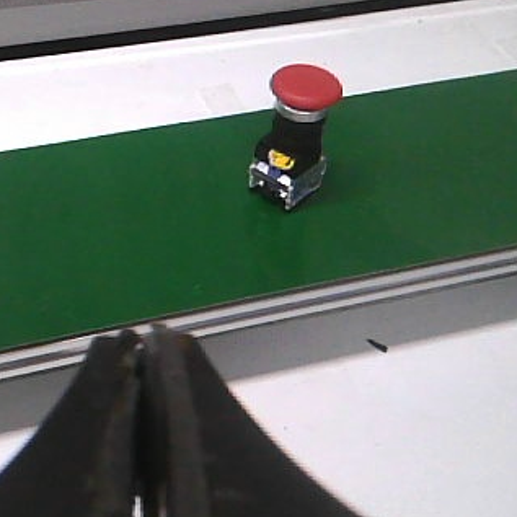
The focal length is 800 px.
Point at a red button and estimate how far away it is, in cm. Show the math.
Location: (309, 88)
Opposite edges: (271, 88), (341, 88)
Apparent size = 341 - 271 = 70 px
Physical size ≈ 3.7 cm
Depth = focal length · physical size / apparent size = 800 · 3.7 / 70 = 42.3 cm
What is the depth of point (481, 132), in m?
0.510
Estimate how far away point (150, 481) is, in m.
0.102
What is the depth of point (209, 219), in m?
0.452
